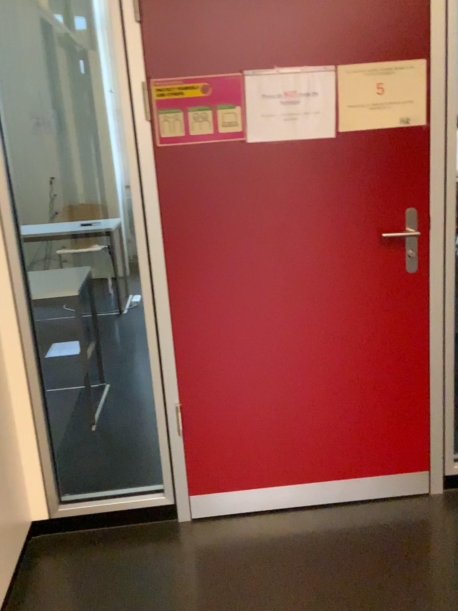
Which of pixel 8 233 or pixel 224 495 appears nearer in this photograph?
pixel 8 233

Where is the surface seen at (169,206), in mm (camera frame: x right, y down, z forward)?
(-203, -339, 2187)

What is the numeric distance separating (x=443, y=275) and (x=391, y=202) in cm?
34

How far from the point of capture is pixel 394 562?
218 centimetres

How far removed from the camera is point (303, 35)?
2.07 metres

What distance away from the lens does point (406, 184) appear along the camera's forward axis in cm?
222

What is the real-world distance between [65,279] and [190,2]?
1848 mm

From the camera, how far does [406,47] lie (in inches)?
82.8

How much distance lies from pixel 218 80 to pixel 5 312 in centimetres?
108

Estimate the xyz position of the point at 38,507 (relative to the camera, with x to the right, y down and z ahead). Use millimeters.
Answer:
(-711, 753, 2431)

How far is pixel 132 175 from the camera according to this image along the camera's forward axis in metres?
2.15

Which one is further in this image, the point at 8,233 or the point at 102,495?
the point at 102,495

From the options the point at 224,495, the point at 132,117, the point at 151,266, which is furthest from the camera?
the point at 224,495

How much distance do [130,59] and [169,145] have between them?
294 millimetres

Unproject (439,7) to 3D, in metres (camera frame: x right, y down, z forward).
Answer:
(0.69, -0.97, 2.08)

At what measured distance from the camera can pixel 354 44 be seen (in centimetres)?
208

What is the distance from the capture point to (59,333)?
347 centimetres

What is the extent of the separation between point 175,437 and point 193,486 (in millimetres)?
218

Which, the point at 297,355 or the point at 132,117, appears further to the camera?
the point at 297,355

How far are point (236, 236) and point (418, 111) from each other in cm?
74

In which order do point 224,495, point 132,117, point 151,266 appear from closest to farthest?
point 132,117 < point 151,266 < point 224,495

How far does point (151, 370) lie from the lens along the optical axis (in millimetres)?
2325

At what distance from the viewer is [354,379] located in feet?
7.91
